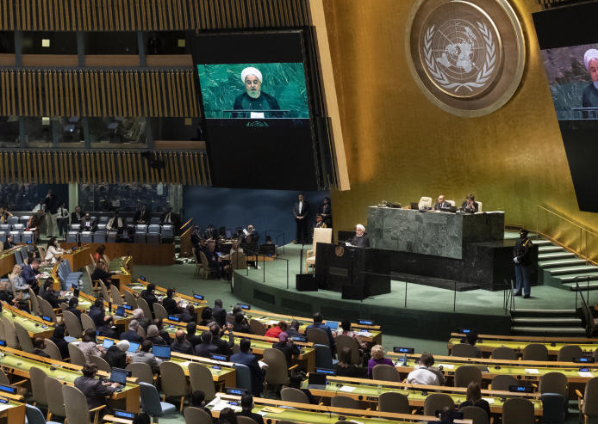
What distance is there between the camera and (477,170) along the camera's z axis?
72.6 ft

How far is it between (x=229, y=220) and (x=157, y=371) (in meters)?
16.8

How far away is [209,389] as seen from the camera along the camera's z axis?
11695 millimetres

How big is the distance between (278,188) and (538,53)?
23.9 ft

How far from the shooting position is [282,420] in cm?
940

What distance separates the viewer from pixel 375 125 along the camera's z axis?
78.2 ft

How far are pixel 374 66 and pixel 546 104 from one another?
481cm

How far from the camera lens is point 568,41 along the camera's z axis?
1808 cm

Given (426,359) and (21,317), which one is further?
(21,317)

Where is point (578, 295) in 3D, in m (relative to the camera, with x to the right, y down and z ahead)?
(5.64, 1.69, 19.00)

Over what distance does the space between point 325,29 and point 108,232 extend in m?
8.31

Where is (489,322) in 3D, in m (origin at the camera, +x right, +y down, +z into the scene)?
(3.45, 2.01, 17.02)

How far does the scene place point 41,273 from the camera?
20743 millimetres

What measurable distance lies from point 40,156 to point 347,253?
1165 cm

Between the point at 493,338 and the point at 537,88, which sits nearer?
the point at 493,338

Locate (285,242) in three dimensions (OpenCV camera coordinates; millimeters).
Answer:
(-418, 968, 29174)

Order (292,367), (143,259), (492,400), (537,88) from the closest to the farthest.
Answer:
1. (492,400)
2. (292,367)
3. (537,88)
4. (143,259)

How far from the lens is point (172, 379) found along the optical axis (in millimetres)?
12010

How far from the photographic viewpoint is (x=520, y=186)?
2155 cm

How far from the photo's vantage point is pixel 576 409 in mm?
12788

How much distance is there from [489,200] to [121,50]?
12252 millimetres

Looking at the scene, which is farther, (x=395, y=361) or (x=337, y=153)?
(x=337, y=153)

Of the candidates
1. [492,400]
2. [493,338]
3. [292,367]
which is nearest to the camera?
[492,400]
